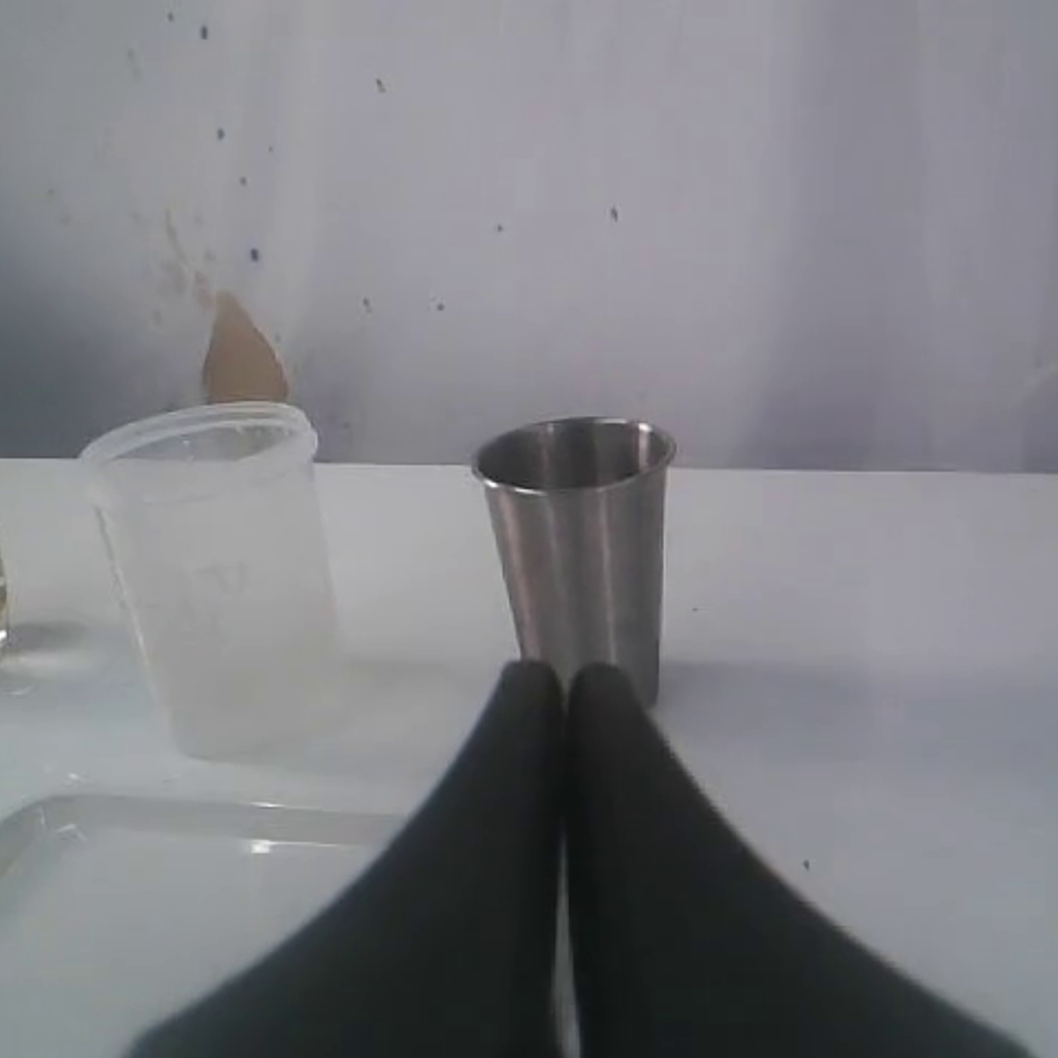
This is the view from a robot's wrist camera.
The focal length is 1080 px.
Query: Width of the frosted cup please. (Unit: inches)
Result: 3.5 inches wide.
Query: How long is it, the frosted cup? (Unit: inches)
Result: I make the frosted cup about 6.5 inches.
